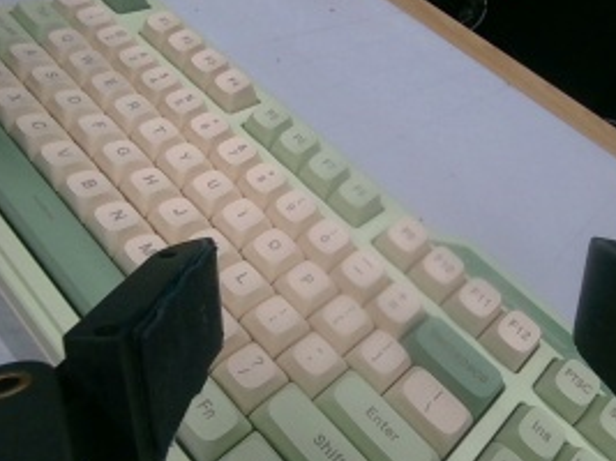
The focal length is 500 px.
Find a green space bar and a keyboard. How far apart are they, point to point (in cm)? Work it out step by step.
Green space bar: at (86, 275), depth ≈ 16.3 cm
Keyboard: at (402, 409), depth ≈ 16.5 cm
Offset in the image plane ≈ 11.2 cm
Depth offset = 16.5 - 16.3 = 0.2 cm
Total distance = √(offset in the image plane² + depth offset²) = √(11.2² + 0.2²) = 11.2 cm
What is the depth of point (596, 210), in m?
0.328
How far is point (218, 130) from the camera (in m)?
0.217
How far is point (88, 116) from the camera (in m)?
0.206
